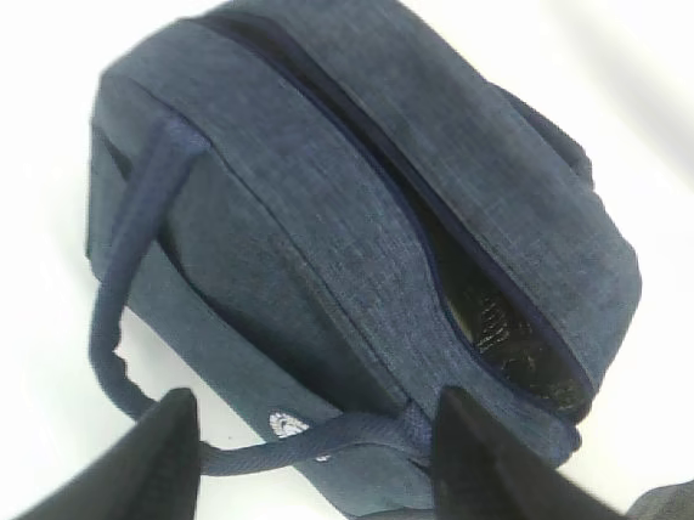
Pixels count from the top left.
Measure the gap from the fingertips to the bag at pixel (345, 224). (in cm)
7.8cm
